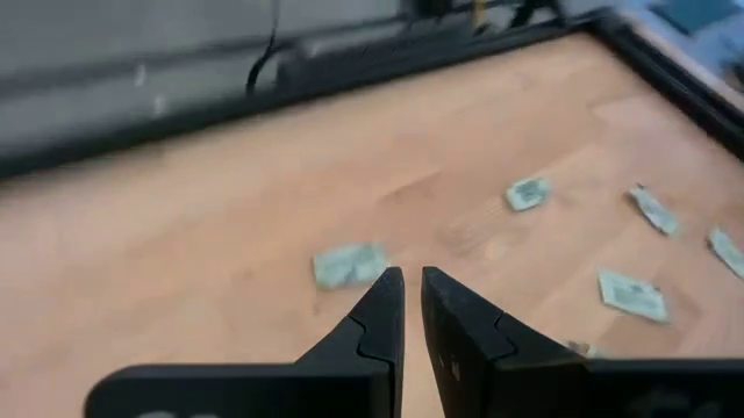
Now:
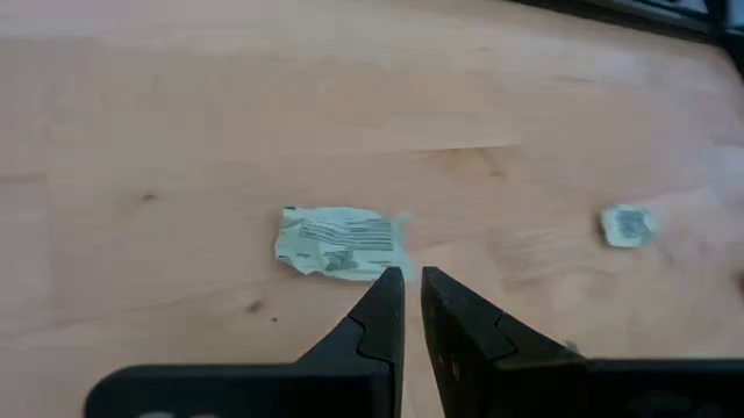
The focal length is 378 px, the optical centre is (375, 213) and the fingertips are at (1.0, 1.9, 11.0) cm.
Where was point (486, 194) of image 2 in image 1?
[425, 209]
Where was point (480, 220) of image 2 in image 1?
[426, 225]
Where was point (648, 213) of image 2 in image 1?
[541, 179]
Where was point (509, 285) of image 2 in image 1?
[455, 256]
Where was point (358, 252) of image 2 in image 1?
[359, 268]
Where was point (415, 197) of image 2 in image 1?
[382, 227]
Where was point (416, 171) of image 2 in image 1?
[378, 212]
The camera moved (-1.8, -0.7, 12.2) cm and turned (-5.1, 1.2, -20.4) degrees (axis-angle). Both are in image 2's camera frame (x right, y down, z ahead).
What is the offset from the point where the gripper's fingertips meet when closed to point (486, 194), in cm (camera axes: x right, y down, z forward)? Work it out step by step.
In image 1: (425, 209)
Lens distortion: small
Without the rotation = (425, 209) rotated by (5.1, -1.2, 20.4) degrees = (421, 192)
Disparity in x = 421 - 486 = -65 px
Pixels from centre = 421 - 375 = 46 px
Depth = (focal length * move right - pixels from centre * move ahead) / disparity = (378 * (-1.8) - 46 * 12.2) / (-65) = (-680.4 - 561.2) / (-65) = -1241.6 / (-65) = 19.1 cm
Right of the camera = (x - centre x) * depth / focal length = (486 - 375) * 19.1 / 378 = 5.6 cm
Down from the camera = (y - centre y) * depth / focal length = (194 - 213) * 19.1 / 378 = -1.0 cm
Offset = (right, down, depth) - fingertips = (5.6, -1.0, 19.1) - (1.0, 1.9, 11.0) = (4.6, -2.9, 8.1) cm
Between the fingers? no
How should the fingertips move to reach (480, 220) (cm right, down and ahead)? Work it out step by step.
In image 1: (426, 225)
Lens distortion: small
Without the rotation = (426, 225) rotated by (5.1, -1.2, 20.4) degrees = (417, 208)
Disparity in x = 417 - 480 = -63 px
Pixels from centre = 417 - 375 = 42 px
Depth = (focal length * move right - pixels from centre * move ahead) / disparity = (378 * (-1.8) - 42 * 12.2) / (-63) = (-680.4 - 512.4) / (-63) = -1192.8 / (-63) = 18.9 cm
Right of the camera = (x - centre x) * depth / focal length = (480 - 375) * 18.9 / 378 = 5.2 cm
Down from the camera = (y - centre y) * depth / focal length = (220 - 213) * 18.9 / 378 = 0.3 cm
Offset = (right, down, depth) - fingertips = (5.2, 0.3, 18.9) - (1.0, 1.9, 11.0) = (4.2, -1.6, 7.9) cm
Between the fingers? no
